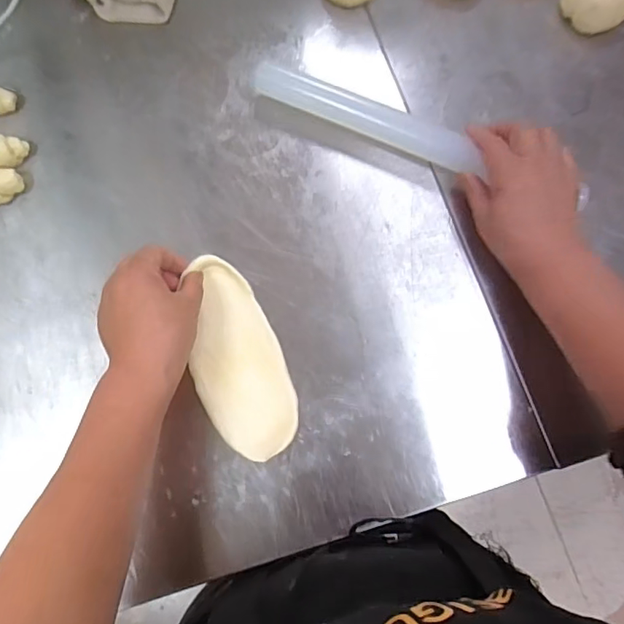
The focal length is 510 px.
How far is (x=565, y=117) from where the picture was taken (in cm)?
48.6

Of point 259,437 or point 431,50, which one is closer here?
point 259,437

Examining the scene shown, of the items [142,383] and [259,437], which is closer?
[142,383]

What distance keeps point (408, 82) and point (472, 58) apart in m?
0.071

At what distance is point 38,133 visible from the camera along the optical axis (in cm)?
49.4

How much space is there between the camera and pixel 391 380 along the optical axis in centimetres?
42.6

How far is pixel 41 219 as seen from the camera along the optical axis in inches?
18.32

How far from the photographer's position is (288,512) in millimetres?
397

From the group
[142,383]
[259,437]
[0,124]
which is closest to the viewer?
[142,383]

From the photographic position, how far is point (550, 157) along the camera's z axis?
41.3cm

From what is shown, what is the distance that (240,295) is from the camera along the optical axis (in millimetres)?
437

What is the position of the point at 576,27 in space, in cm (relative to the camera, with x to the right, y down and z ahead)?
(27.0, -29.0, 51.4)

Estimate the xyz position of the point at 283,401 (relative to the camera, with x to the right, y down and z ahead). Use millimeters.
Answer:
(-23, 72, 410)

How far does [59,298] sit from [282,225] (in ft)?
0.675

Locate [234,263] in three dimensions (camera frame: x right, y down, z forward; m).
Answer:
(-0.069, -0.043, 0.449)

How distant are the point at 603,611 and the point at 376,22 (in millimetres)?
1275

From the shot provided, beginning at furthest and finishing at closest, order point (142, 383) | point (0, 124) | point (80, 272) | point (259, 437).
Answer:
point (0, 124) > point (80, 272) > point (259, 437) > point (142, 383)

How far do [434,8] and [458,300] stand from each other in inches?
12.75

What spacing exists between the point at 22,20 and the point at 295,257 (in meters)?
0.391

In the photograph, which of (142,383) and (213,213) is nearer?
(142,383)

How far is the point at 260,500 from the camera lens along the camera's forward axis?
400 mm

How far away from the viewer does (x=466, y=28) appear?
526mm

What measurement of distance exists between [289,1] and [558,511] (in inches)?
48.77
